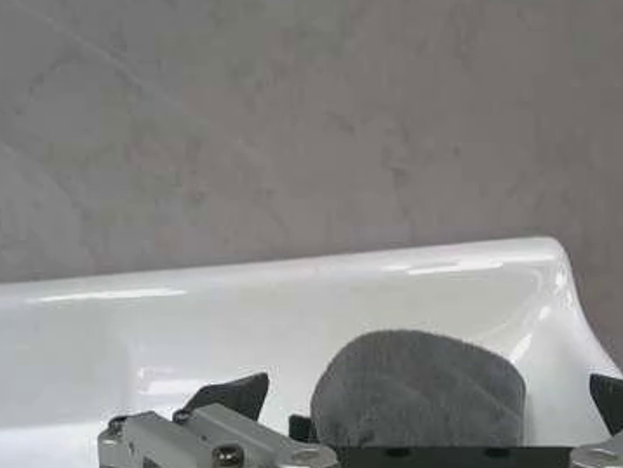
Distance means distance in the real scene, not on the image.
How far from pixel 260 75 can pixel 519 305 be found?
0.538 ft

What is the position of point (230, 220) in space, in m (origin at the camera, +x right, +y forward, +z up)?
(-0.039, 0.347, 0.007)

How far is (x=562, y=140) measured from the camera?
1.083 ft

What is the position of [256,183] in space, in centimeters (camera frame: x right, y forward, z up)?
(-2.6, 34.1, 2.5)

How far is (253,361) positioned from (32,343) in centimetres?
10.6

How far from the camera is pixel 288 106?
327 millimetres

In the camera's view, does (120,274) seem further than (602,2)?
Yes

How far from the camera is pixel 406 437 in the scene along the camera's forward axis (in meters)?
0.232

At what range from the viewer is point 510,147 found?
0.332 m

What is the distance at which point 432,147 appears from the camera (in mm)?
333

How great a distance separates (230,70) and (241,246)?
0.087m

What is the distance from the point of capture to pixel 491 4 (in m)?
0.309

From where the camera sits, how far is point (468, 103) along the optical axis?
0.325 meters

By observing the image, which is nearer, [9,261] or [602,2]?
[602,2]

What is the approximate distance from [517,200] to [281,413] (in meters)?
0.158

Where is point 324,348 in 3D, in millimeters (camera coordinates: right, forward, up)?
(7, 331, -55)

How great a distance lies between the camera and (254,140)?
0.333m

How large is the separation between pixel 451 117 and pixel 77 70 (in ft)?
0.573

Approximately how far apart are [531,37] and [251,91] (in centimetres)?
13.5

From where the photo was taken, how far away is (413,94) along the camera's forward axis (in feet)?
1.063
